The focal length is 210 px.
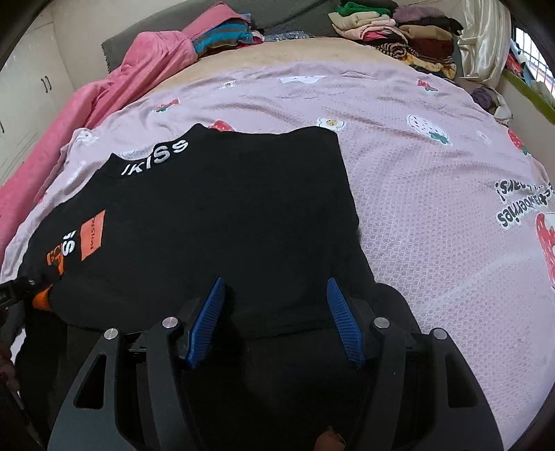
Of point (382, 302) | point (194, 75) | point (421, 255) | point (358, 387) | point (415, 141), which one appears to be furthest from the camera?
point (194, 75)

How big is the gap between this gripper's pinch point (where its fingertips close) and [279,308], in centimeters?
2.2

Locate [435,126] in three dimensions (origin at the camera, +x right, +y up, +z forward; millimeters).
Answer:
(227, 143, 212)

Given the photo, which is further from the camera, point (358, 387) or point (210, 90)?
point (210, 90)

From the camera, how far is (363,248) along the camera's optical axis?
0.423ft

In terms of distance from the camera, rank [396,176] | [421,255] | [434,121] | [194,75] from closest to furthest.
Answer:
[421,255] → [396,176] → [434,121] → [194,75]

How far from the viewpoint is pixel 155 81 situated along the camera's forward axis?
0.69 meters

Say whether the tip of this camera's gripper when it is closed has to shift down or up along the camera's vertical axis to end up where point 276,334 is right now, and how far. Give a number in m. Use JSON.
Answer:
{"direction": "down", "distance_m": 0.019}

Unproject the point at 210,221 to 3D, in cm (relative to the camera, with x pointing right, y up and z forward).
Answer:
(-4.6, 0.5, 14.5)

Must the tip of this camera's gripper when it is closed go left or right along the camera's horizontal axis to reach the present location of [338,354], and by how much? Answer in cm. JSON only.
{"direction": "right", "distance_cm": 3.0}

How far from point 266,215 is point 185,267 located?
64 millimetres

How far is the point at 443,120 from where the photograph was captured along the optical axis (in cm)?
22.4

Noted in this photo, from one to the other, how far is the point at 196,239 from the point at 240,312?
0.06m

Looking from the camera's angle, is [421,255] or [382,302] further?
[421,255]

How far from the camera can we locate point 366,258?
0.12 meters

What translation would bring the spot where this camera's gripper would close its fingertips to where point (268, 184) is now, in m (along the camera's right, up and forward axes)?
(-0.006, 0.069, 0.026)

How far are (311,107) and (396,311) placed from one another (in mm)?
258

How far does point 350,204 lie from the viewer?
0.13 meters

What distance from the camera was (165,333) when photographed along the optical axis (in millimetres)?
64

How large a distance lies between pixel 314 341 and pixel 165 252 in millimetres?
113

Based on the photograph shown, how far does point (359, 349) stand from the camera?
0.06 m

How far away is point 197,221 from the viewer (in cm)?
14.7

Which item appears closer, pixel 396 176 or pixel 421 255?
pixel 421 255

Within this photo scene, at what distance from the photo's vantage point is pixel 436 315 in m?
0.09

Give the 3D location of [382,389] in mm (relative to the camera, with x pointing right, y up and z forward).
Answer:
(29, -45, 40)

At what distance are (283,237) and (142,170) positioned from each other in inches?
7.30

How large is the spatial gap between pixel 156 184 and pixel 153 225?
0.171 ft
